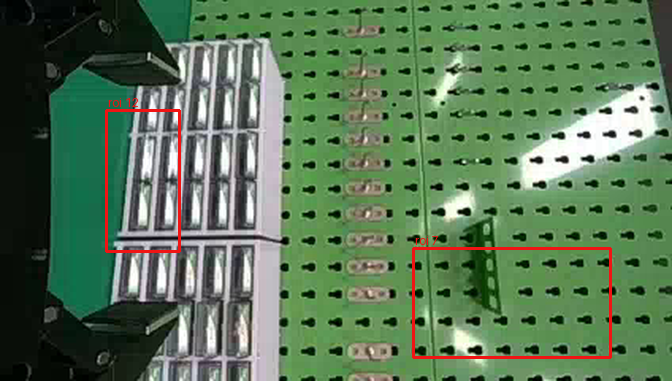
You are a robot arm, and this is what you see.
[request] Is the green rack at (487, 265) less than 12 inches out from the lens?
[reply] No.
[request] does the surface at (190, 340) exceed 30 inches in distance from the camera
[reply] No.
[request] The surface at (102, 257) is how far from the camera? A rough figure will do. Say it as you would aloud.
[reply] Nineteen inches.
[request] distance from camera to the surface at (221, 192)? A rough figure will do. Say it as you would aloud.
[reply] Twenty-one inches.
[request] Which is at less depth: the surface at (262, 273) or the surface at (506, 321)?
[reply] The surface at (262, 273).
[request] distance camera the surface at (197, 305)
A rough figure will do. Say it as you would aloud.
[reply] Nineteen inches.
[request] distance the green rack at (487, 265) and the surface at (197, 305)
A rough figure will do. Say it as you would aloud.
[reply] Nineteen inches.
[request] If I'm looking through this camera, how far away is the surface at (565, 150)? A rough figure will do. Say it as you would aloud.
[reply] Twenty-six inches.
